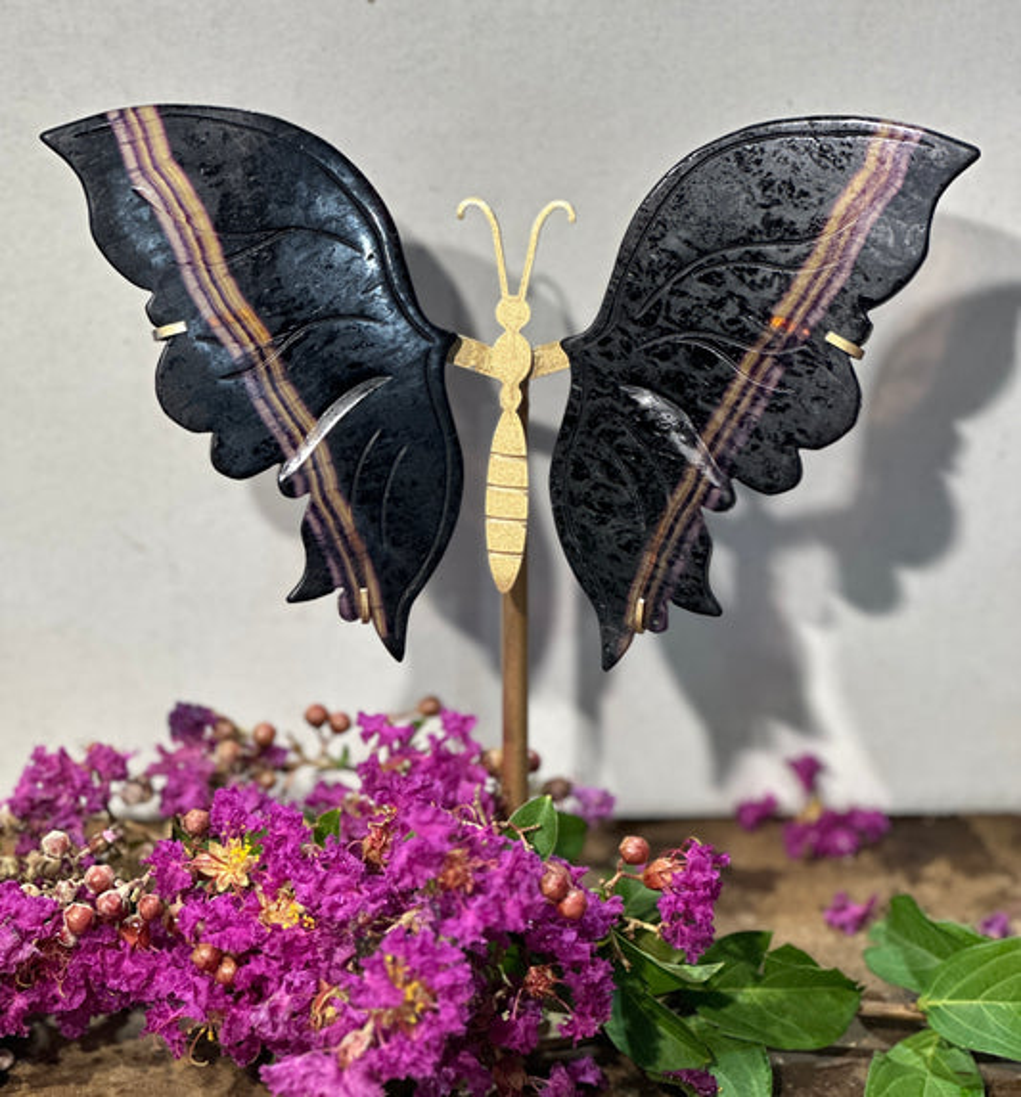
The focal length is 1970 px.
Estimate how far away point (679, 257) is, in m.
0.58
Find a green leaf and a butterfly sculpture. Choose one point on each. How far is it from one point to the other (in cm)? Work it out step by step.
Green leaf: pixel (780, 1000), depth ≈ 61.6 cm
Butterfly sculpture: pixel (640, 374), depth ≈ 59.3 cm
Gap across the image ≈ 19.9 cm
Depth gap = 61.6 − 59.3 = 2.3 cm
Straight-line distance = √(gap across the image² + depth gap²) = √(19.9² + 2.3²) = 20.0 cm
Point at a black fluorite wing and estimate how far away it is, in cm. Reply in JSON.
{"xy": [284, 334], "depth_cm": 59.6}
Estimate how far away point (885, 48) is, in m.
0.67
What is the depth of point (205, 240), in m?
0.59
